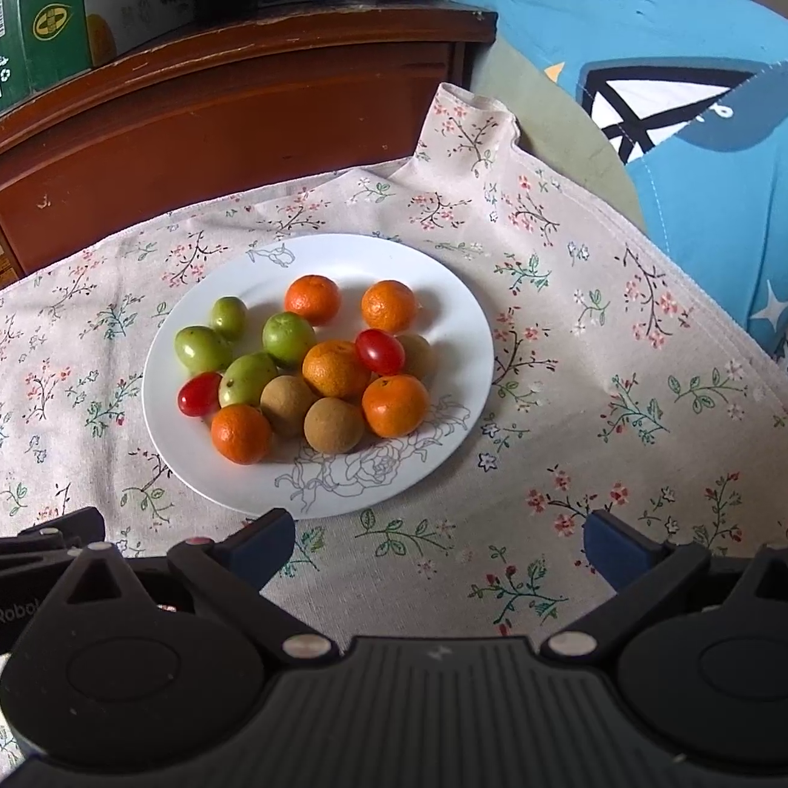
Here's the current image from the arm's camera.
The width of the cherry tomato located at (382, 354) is 0.027 meters.
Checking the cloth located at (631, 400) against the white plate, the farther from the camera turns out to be the cloth.
